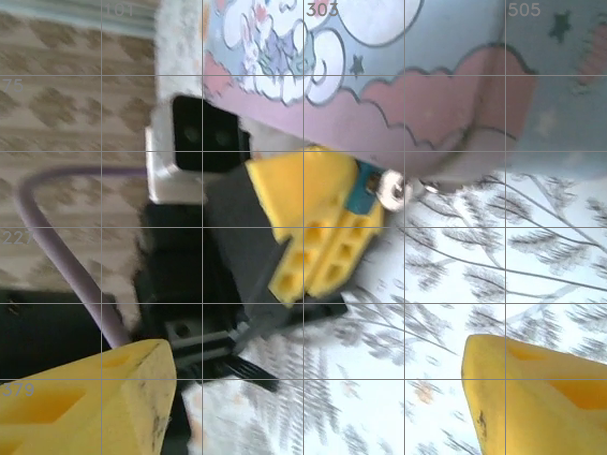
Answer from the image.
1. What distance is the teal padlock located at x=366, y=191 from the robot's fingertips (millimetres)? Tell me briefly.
The gap is 74 mm.
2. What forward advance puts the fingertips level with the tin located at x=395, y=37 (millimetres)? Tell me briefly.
31 mm or so.
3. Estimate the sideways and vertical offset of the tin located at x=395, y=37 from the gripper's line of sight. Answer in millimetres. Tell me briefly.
18 mm right and 65 mm up.
